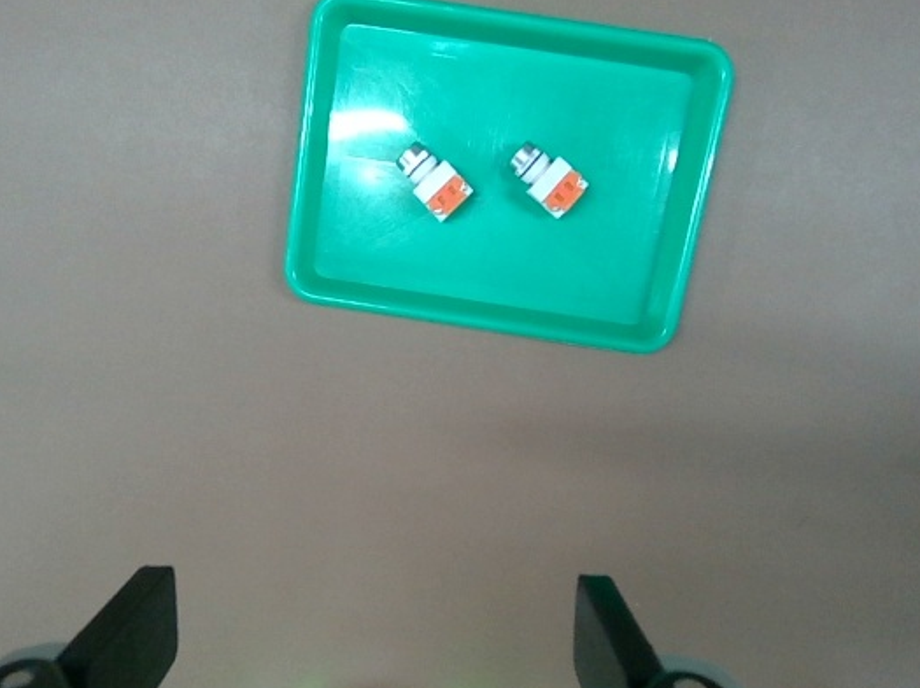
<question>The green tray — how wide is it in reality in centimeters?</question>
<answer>Around 33.4 centimetres across.</answer>
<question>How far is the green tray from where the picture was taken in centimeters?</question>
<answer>Roughly 56.1 centimetres.</answer>
